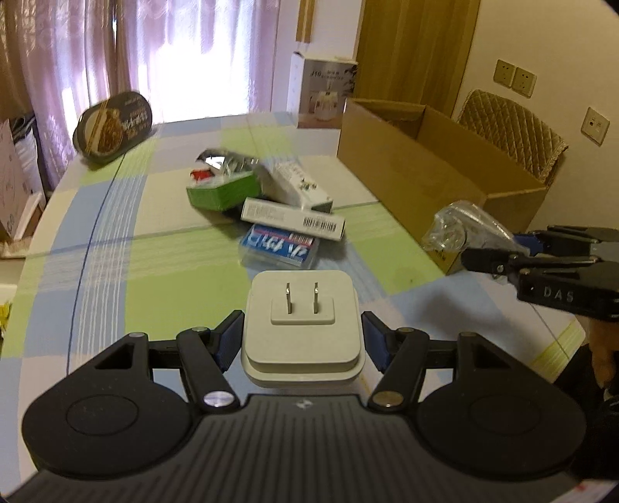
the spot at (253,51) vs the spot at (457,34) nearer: The spot at (457,34)
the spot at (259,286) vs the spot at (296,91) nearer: The spot at (259,286)
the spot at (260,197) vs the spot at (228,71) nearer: The spot at (260,197)
